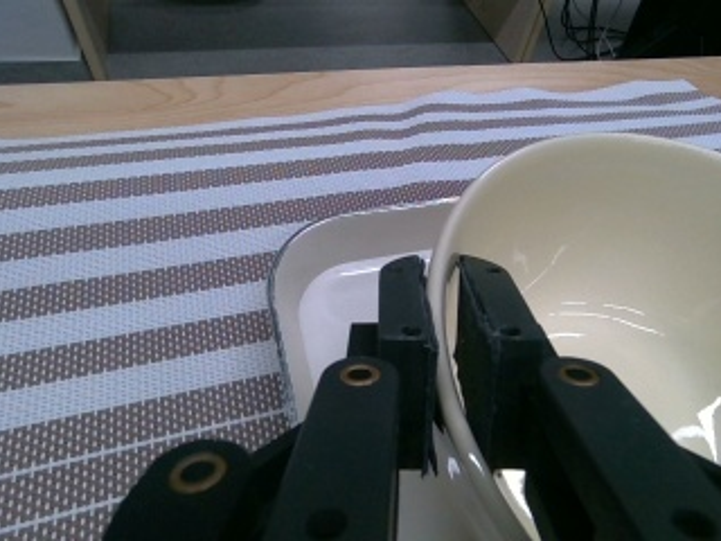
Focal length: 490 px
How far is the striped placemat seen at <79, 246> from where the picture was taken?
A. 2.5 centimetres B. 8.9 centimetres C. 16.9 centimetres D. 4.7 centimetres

C

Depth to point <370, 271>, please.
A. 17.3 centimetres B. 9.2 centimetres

A

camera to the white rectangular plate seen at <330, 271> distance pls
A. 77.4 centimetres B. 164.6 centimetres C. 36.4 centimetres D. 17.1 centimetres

D

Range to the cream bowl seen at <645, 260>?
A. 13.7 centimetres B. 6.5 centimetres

A

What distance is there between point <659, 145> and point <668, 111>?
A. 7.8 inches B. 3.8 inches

A

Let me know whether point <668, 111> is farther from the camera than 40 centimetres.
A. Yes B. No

B

